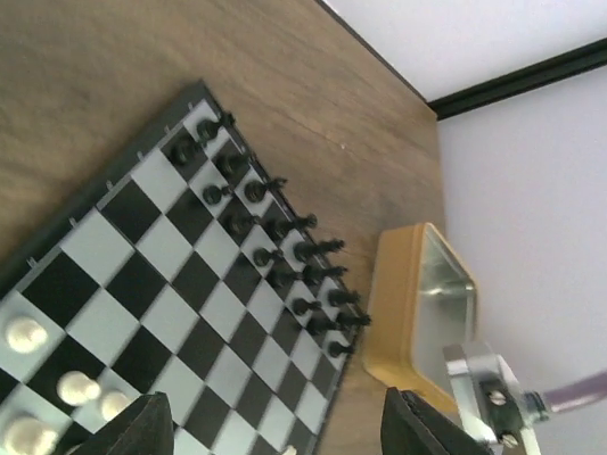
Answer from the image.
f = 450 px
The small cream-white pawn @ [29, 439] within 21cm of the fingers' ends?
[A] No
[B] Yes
[B]
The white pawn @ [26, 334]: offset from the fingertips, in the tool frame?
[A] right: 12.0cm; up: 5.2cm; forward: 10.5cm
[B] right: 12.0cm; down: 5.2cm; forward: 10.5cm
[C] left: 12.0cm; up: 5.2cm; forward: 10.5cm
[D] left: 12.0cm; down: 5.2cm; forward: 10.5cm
[D]
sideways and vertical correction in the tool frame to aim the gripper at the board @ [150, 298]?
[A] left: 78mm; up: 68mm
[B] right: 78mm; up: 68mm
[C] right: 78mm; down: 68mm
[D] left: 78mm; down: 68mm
[D]
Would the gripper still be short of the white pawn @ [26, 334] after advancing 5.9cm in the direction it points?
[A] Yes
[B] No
[A]
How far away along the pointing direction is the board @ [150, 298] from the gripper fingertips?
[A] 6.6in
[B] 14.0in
[A]
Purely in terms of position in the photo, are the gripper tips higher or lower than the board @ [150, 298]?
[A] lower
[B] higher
[A]
